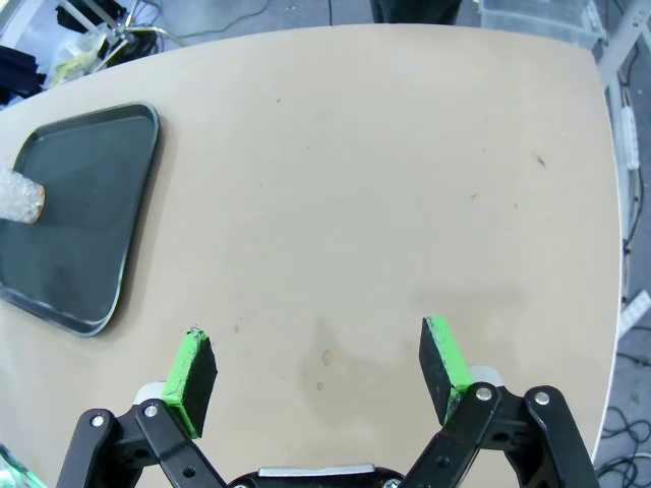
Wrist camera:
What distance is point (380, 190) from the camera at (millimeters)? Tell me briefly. That's 279 millimeters.
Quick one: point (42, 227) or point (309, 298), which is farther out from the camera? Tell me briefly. The more distant is point (42, 227).
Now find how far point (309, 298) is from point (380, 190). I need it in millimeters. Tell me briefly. Roughly 99 millimeters.
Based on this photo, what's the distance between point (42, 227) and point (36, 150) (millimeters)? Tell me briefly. My estimate is 150 millimeters.
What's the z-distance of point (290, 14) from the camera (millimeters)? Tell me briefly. 1469 millimeters, roughly.
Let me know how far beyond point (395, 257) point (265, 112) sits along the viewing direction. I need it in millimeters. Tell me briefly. Around 54 millimeters, I think.
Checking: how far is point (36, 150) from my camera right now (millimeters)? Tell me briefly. 425 millimeters from the camera.
